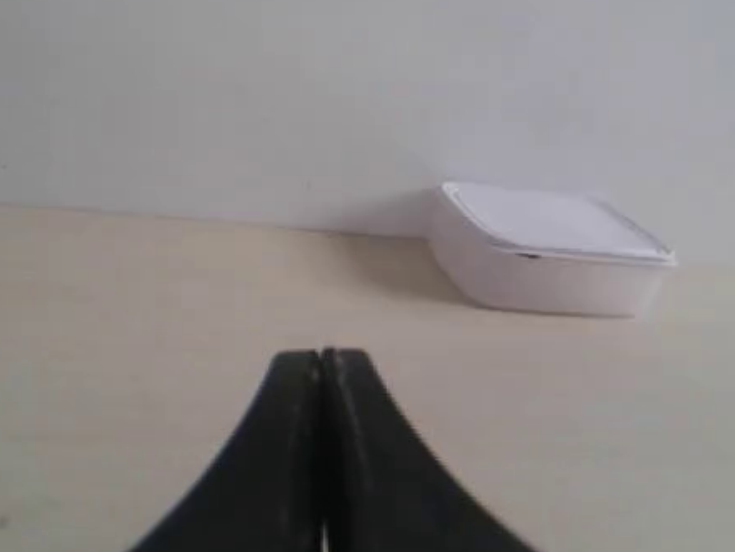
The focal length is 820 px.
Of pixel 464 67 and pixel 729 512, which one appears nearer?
pixel 729 512

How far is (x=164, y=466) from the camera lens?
429mm

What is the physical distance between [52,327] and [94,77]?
0.218 meters

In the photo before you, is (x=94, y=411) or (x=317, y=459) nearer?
(x=317, y=459)

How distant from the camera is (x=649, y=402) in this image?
0.605 metres

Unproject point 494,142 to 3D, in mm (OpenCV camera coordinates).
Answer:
(116, -123, 755)

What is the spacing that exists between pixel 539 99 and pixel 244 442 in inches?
27.50

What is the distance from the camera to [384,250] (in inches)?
29.11

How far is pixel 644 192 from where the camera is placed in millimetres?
831

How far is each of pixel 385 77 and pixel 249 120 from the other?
4.84 inches

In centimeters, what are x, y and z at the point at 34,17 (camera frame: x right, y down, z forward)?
(-25.0, -19.3, 58.8)

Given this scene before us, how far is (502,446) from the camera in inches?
20.33

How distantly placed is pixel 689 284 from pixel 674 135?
0.146m

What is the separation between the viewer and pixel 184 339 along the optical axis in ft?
1.759

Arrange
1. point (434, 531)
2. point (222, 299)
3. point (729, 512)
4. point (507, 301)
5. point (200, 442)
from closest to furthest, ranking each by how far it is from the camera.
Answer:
1. point (434, 531)
2. point (200, 442)
3. point (729, 512)
4. point (222, 299)
5. point (507, 301)

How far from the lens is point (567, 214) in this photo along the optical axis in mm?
749

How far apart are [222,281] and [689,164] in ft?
1.598

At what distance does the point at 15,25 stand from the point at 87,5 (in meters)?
0.055

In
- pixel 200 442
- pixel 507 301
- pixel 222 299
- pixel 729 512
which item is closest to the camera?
pixel 200 442

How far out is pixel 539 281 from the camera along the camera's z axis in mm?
669

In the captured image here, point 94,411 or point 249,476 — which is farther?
point 94,411

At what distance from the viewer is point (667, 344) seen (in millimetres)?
697

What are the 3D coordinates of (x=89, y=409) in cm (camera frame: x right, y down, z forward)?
(-15.3, 7.3, 45.4)
